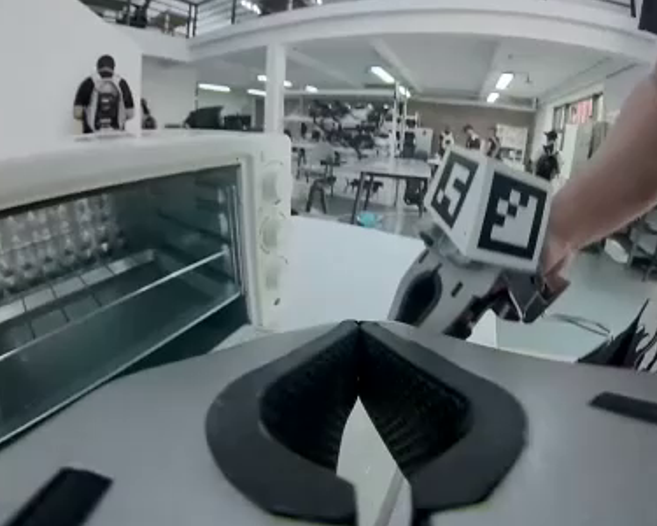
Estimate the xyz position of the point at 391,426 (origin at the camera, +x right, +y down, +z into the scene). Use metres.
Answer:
(0.022, 0.063, 0.097)

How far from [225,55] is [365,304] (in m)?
4.94

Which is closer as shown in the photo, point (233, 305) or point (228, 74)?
point (233, 305)

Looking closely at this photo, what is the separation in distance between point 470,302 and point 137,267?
0.44 metres

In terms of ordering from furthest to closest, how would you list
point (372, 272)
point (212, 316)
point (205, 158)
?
point (372, 272) → point (212, 316) → point (205, 158)

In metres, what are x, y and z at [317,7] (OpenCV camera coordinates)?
(-0.227, -3.321, 2.463)

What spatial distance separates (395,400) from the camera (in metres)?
0.09

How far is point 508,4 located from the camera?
1.67m

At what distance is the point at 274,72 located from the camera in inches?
126.00

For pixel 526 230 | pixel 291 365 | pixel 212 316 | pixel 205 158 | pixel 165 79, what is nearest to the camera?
pixel 291 365

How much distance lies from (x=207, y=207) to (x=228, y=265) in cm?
7.5

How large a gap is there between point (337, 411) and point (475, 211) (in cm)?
13.1

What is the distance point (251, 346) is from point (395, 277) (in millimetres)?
451

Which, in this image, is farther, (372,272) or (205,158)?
(372,272)

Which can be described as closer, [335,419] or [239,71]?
[335,419]

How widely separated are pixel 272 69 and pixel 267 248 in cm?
406.8

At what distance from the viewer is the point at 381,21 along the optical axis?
240.6 centimetres

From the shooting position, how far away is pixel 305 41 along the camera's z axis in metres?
2.90

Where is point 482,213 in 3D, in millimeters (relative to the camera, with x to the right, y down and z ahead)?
(94, -27, 144)

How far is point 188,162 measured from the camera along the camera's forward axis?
0.20 meters

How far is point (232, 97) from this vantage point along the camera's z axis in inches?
187.85

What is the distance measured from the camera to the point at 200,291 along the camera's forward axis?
0.32 m

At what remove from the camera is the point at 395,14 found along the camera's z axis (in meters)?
2.30
